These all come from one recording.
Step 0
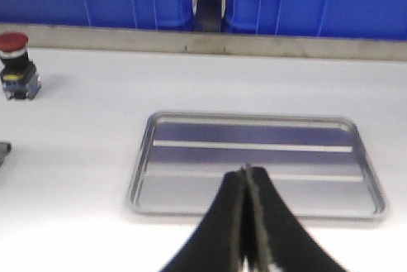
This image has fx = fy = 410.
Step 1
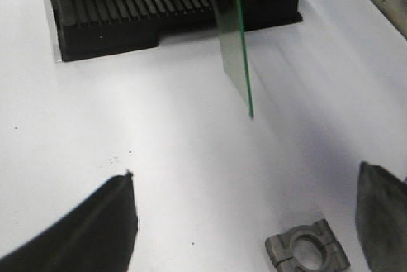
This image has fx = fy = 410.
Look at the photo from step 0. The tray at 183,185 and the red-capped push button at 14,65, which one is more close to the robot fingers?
The tray is the closer one.
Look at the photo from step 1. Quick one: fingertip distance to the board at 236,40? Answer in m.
Estimated at 0.09 meters.
